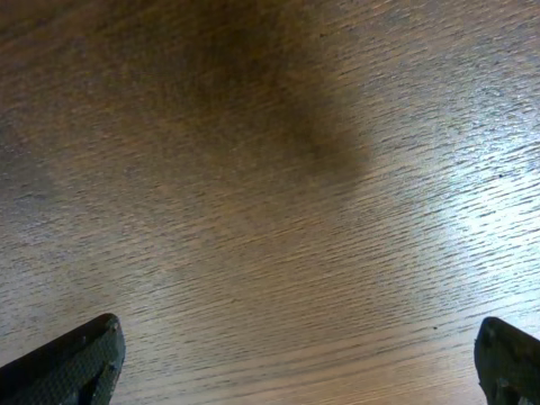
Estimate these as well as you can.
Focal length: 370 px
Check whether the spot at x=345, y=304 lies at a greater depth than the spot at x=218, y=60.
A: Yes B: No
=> A
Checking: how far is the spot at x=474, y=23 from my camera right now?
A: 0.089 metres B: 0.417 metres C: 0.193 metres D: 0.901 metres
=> A
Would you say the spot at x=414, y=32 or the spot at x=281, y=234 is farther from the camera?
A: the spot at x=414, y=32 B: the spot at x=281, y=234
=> B
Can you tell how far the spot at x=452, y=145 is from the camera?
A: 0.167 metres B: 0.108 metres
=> B
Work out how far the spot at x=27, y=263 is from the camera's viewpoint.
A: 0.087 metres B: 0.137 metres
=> B
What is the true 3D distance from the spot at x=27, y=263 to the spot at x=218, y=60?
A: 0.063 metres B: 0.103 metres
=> B
